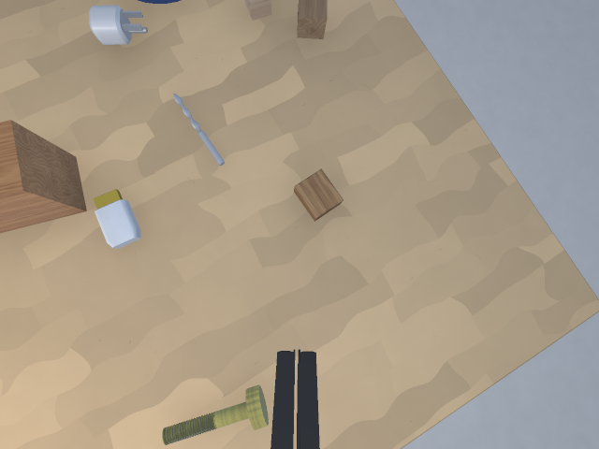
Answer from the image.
What's the approach distance from the fingertips to the bolt @ (x=222, y=418)? Give it in meters.
0.051
What's the approach distance from the fingertips to the block @ (x=317, y=195)? Give it in meters.
0.172
What's the approach distance from the fingertips to the plug @ (x=113, y=24)? Give it in meters.
0.261
What's the approach distance from the fingertips to the cube @ (x=312, y=19)? Give it in meters.
0.277
What's the approach distance from the fingertips to the cube @ (x=258, y=8)? Give it in meters.
0.298
What's the approach distance from the fingertips to the plug @ (x=116, y=219)? Give it in meters.
0.156
Ignoring left-right and up-down, how far ahead of the fingers along the tool axis is the drill bit @ (x=200, y=133)? Give it in meters.
0.218
